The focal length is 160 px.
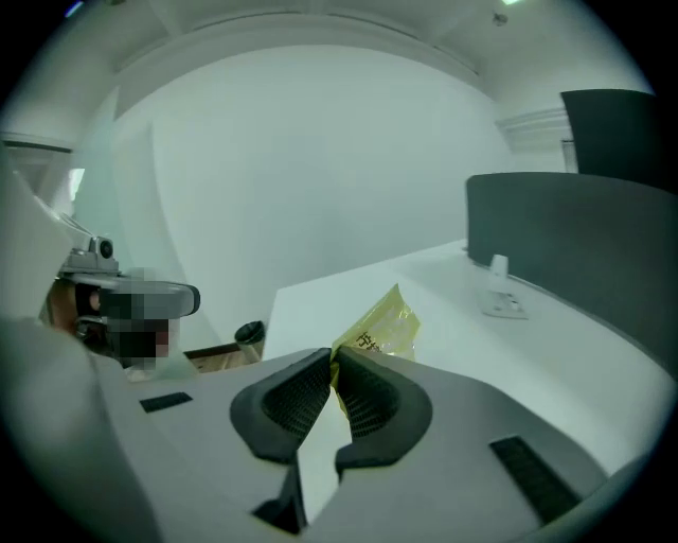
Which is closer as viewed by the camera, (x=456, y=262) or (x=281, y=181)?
(x=456, y=262)

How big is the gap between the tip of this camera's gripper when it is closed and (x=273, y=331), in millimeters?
271

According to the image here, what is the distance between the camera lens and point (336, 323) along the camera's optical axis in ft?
1.029

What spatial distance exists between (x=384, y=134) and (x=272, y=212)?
3.531ft

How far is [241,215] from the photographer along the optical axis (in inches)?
39.48

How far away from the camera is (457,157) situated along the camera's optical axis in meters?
1.201

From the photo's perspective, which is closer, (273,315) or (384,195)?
(273,315)

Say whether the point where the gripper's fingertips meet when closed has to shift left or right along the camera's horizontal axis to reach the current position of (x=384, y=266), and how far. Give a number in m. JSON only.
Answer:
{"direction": "right", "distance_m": 0.164}

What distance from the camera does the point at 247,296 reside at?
1.168m

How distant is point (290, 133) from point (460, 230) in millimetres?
1793

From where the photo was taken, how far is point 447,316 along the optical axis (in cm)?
25.7

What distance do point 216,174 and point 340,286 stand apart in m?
1.197

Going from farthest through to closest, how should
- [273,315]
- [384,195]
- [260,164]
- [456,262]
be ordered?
1. [384,195]
2. [260,164]
3. [456,262]
4. [273,315]

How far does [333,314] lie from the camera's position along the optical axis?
34.8cm

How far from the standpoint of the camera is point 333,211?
1.137m

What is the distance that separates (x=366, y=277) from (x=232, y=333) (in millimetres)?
1367

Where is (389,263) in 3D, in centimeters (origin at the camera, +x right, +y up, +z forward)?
(18.1, 1.6, 55.0)

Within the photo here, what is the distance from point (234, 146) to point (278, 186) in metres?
0.449

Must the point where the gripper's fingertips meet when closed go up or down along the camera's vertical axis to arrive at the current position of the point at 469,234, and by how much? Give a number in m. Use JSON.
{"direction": "up", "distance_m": 0.150}

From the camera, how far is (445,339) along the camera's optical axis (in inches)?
8.40

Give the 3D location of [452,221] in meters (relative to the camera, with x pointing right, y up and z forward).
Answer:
(1.150, 0.469, 1.368)

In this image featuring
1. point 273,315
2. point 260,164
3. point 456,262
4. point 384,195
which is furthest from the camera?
point 384,195

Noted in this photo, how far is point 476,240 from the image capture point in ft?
1.187

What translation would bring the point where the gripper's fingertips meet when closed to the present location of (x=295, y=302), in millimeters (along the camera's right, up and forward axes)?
(-112, -44, 323)

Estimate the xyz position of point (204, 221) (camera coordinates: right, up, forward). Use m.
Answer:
(-0.970, 0.342, 0.946)

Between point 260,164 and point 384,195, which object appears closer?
point 260,164

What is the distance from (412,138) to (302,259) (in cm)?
139.6
